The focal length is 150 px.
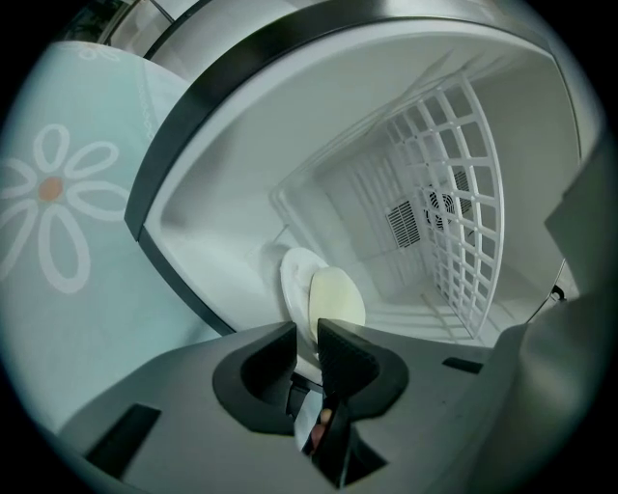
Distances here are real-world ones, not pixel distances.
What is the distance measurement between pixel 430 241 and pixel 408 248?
0.054m

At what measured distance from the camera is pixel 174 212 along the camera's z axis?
65 millimetres

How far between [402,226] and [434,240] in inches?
2.59

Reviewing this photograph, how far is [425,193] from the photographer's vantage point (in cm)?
15.8

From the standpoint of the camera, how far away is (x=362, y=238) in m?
0.261

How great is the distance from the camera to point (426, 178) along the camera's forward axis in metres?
0.138

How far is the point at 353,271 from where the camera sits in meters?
0.287

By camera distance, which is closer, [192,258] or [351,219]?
[192,258]

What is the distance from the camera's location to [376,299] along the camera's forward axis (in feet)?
1.044

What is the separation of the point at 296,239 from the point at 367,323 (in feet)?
0.819

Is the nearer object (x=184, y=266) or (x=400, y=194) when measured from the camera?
(x=184, y=266)

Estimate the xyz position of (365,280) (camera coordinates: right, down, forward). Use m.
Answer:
(0.121, 0.072, 0.296)

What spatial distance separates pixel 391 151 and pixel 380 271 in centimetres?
22.7

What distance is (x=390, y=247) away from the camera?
266 millimetres

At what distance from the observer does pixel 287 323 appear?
0.097 m

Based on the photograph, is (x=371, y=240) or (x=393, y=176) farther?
(x=371, y=240)

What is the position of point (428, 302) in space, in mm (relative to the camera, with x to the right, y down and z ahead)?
(250, 117, 245)
